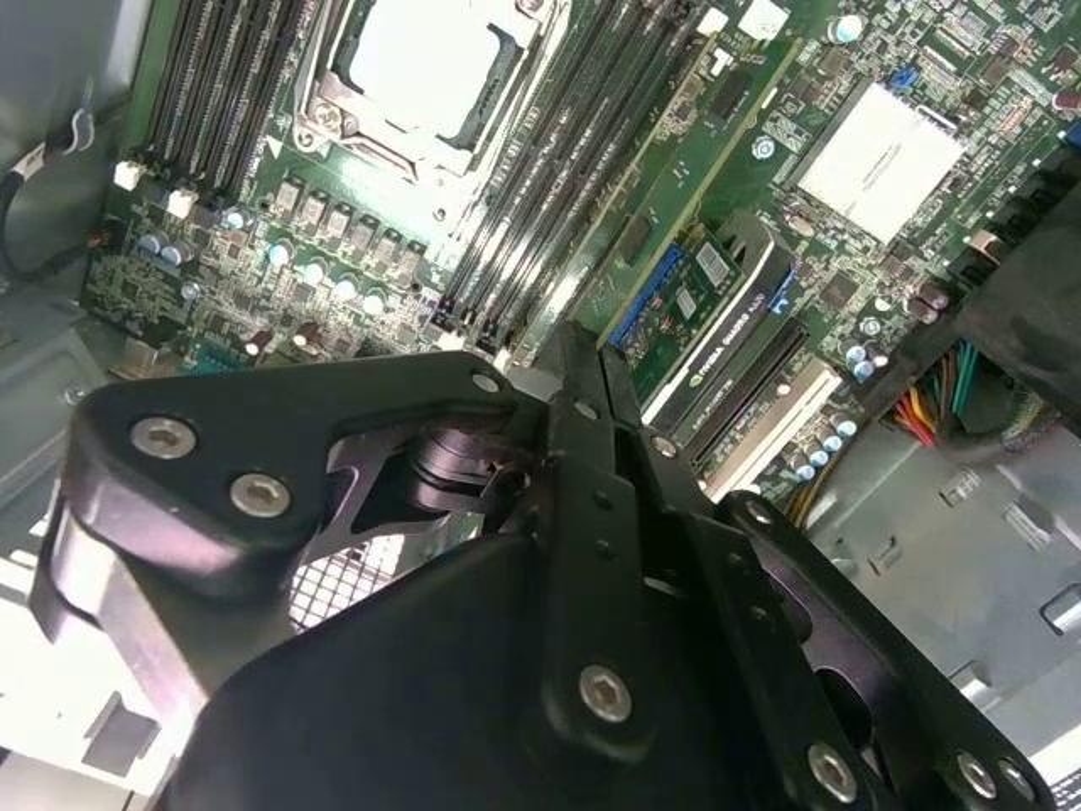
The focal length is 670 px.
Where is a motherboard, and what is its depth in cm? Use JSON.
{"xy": [745, 186], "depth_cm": 25.3}
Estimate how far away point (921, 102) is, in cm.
23.6
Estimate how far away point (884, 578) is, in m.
0.256
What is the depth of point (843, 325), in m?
0.278
